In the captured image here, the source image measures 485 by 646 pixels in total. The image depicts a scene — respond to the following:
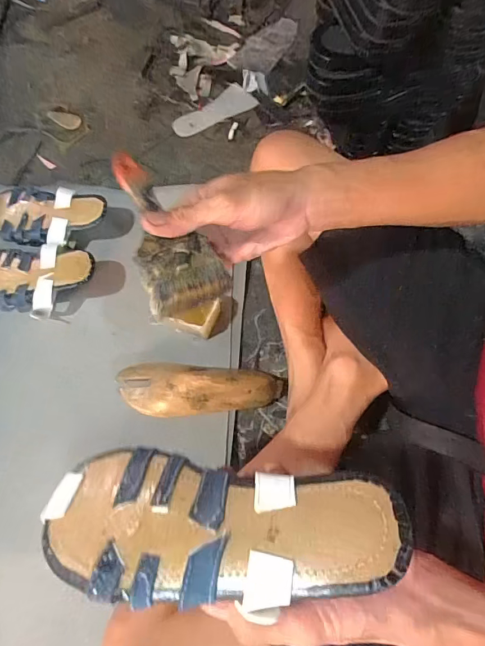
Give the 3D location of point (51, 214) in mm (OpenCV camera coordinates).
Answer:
(-325, -185, 674)

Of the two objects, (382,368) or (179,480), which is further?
(382,368)

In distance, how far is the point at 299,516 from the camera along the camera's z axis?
23.3cm

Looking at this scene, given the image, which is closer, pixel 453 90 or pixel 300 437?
pixel 300 437

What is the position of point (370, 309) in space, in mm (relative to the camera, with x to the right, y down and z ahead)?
(161, -17, 499)

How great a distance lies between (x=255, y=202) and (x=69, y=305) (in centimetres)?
46.3

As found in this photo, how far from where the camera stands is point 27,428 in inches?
23.52

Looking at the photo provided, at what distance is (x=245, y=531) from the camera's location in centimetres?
23.3

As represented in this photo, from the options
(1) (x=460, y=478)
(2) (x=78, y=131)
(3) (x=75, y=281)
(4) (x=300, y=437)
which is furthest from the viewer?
(2) (x=78, y=131)

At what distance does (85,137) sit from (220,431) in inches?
25.30

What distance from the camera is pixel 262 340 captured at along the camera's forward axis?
0.644m

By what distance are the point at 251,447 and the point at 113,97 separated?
778 millimetres

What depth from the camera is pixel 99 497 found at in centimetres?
27.8

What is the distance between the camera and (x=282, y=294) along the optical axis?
54.9 cm

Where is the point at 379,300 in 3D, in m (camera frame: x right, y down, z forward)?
(0.172, -0.028, 0.497)

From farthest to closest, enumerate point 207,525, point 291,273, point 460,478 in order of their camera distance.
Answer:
point 291,273 → point 460,478 → point 207,525

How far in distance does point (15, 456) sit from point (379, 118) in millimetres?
778

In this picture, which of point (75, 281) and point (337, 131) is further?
point (337, 131)

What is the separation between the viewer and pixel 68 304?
0.658m

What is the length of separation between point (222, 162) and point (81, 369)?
1.551ft

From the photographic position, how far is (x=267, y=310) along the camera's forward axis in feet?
2.166

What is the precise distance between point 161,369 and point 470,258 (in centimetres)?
43.3

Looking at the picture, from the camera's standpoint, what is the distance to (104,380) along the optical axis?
2.067 feet
